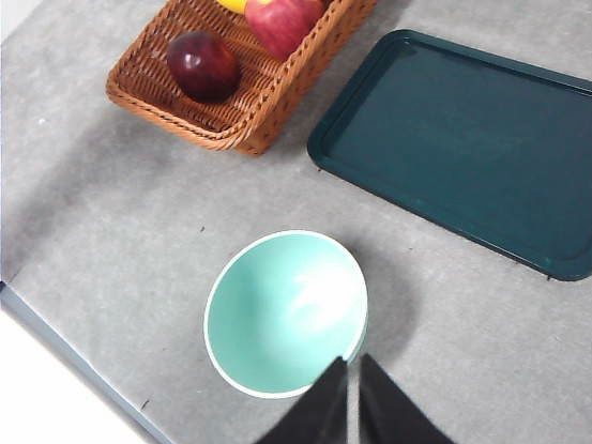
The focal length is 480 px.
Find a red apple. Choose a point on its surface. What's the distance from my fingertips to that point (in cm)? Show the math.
Where the fingertips would meet: at (354, 371), depth ≈ 12.3 cm
Red apple: at (203, 64), depth ≈ 45.3 cm
Forward = object depth - fingertip depth = 45.3 - 12.3 = 33.0 cm
Right of the fingertips ≈ -13.8 cm
Down from the fingertips ≈ -20.8 cm
Total distance = sqrt(forward^2 + right^2 + down^2) = sqrt(33.0^2 + (-13.8)^2 + (-20.8)^2) = 41.4 cm
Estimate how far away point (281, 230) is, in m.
0.428
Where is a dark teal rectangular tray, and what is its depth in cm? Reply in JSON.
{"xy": [531, 161], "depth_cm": 38.4}
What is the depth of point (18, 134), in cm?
58.2
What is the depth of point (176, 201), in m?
0.473
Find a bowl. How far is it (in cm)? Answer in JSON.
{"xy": [286, 304], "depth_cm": 39.3}
